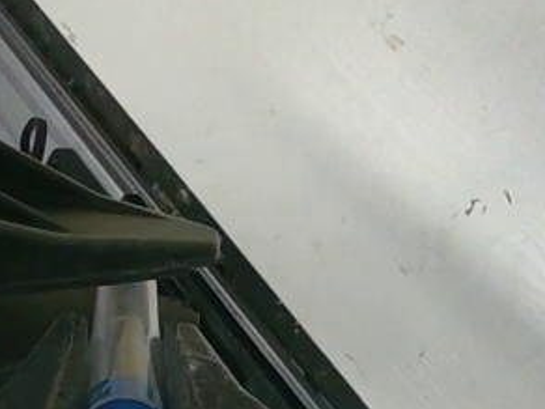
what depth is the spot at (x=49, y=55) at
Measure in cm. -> 54 cm
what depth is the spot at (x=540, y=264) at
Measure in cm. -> 36 cm
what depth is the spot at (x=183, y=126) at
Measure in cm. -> 47 cm
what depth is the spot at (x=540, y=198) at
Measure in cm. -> 36 cm
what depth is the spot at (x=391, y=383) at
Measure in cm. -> 40 cm
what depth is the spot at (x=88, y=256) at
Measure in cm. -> 15 cm
